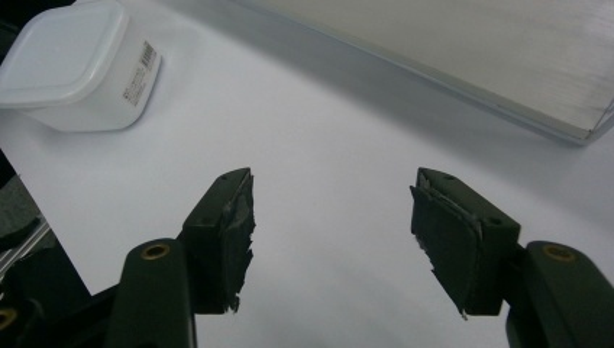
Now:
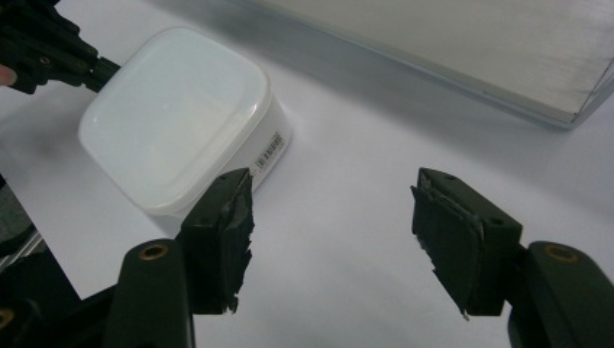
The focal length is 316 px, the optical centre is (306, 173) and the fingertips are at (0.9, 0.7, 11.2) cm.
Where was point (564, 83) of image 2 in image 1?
[579, 100]
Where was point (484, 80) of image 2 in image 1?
[498, 94]
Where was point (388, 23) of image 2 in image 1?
[399, 32]
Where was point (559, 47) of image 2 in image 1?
[574, 64]
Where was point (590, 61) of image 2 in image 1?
[605, 79]
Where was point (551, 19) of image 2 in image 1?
[566, 36]
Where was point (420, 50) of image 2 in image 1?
[432, 60]
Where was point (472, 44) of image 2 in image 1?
[486, 57]
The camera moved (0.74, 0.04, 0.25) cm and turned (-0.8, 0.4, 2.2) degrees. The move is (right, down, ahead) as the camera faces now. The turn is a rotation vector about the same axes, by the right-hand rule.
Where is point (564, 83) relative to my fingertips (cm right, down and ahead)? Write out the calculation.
In image 1: (579, 100)
Lens distortion: small
Without the rotation = (579, 100) rotated by (0.8, -0.4, -2.2) degrees = (573, 85)
Parallax in x = 573 - 564 = 9 px, too small to triangulate
Depth ≈ 18.9 cm
Right of the camera ≈ 15.6 cm
Down from the camera ≈ -5.5 cm
From the fingertips = (right, down, depth) - fingertips = (15.6, -5.5, 18.9) - (0.9, 0.7, 11.2) = (14.7, -6.2, 7.7) cm
Between the fingers? no
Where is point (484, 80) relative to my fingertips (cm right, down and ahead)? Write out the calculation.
In image 1: (498, 94)
Lens distortion: small
Without the rotation = (498, 94) rotated by (0.8, -0.4, -2.2) degrees = (492, 82)
Parallax in x = 492 - 484 = 8 px, too small to triangulate
Depth ≈ 20.4 cm
Right of the camera = (x - centre x) × depth / focal length = (484 - 306) × 20.4 / 316 = 11.5 cm
Down from the camera = (y - centre y) × depth / focal length = (80 - 173) × 20.4 / 316 = -6.0 cm
From the fingertips = (right, down, depth) - fingertips = (11.5, -6.0, 20.4) - (0.9, 0.7, 11.2) = (10.6, -6.7, 9.2) cm
Between the fingers? no
